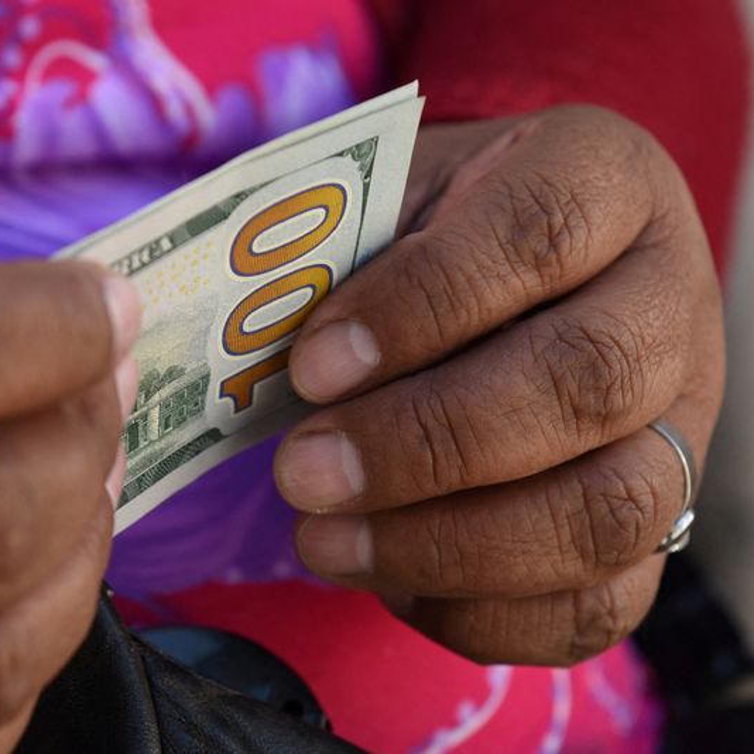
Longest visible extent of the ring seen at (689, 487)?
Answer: approximately 2.1 centimetres
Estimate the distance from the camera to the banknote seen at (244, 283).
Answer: approximately 25.3 centimetres
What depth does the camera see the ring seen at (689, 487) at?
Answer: approximately 27.8 centimetres
